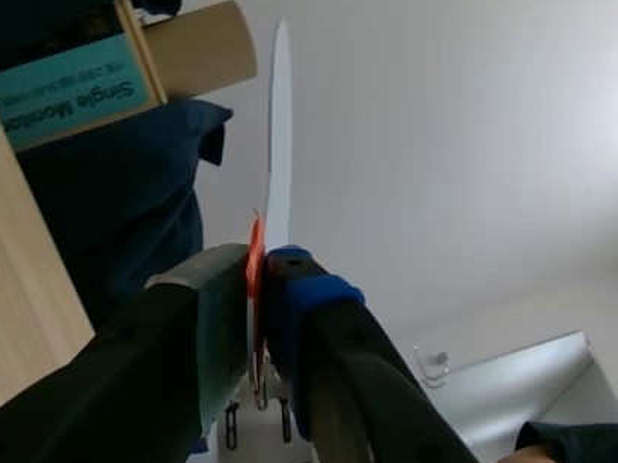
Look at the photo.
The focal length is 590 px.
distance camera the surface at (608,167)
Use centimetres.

Approximately 171 centimetres

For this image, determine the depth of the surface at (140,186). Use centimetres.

Approximately 54 centimetres

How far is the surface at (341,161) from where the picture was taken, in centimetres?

Approximately 144 centimetres

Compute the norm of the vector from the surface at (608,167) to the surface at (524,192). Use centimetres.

Approximately 26 centimetres

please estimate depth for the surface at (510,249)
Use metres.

Approximately 2.02 metres

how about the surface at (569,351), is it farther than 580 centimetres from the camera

Nope

